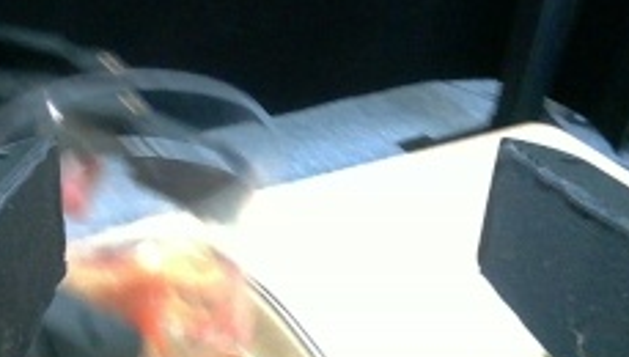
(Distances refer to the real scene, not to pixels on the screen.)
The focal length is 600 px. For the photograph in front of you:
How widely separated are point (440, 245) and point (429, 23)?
118.2 cm

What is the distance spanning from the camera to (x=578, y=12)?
151.0 centimetres

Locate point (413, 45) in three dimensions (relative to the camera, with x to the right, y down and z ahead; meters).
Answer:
(0.246, -0.342, 1.576)

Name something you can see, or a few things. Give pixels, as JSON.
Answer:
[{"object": "blurred cup", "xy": [166, 325]}]

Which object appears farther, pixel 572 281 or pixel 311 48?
pixel 311 48

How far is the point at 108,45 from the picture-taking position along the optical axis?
1.190m

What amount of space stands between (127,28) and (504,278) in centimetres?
121.2

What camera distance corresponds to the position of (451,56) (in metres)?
1.658

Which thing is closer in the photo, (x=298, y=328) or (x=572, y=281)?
(x=572, y=281)

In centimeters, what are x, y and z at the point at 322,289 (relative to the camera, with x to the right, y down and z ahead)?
(0.4, 7.9, 43.8)

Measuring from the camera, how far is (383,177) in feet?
1.818

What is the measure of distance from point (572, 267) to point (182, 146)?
107 millimetres

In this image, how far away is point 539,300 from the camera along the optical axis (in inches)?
3.77

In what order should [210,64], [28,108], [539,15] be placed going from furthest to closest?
1. [539,15]
2. [210,64]
3. [28,108]

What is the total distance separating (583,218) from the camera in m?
0.086

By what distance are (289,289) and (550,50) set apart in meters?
1.285

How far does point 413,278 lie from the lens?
0.455 m

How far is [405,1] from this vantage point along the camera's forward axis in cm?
149.0
